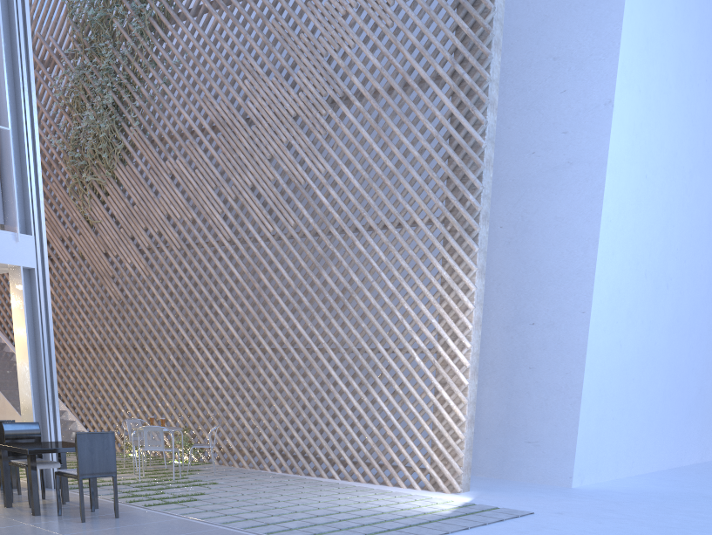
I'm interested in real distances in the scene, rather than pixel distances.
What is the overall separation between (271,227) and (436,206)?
1.30 metres

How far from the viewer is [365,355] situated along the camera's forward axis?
6.51 meters

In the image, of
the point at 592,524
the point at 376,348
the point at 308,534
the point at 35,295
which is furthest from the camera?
the point at 376,348

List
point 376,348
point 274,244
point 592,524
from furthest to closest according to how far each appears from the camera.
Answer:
point 274,244 > point 376,348 > point 592,524

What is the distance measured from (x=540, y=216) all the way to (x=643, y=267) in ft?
3.29

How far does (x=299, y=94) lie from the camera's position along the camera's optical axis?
566 cm

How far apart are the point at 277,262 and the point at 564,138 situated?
212 cm

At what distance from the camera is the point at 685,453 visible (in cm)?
702

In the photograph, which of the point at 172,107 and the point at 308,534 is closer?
the point at 308,534

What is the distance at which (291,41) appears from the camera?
575 centimetres

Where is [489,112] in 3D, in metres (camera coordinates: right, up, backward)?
(0.79, 0.83, -4.95)

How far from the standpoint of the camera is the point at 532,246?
18.5 feet

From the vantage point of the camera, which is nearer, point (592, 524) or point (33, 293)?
point (592, 524)

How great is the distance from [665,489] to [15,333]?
4488 mm

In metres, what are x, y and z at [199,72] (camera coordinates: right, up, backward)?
(-1.15, 1.30, -6.31)

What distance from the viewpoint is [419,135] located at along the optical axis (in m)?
5.07

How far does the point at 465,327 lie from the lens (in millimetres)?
4789

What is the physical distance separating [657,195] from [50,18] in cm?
520

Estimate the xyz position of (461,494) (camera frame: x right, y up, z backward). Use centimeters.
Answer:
(69, -138, -455)

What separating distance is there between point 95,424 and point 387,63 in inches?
151

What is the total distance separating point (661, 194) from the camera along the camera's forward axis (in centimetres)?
616

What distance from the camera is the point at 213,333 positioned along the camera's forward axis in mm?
5907

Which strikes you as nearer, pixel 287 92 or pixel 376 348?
pixel 376 348
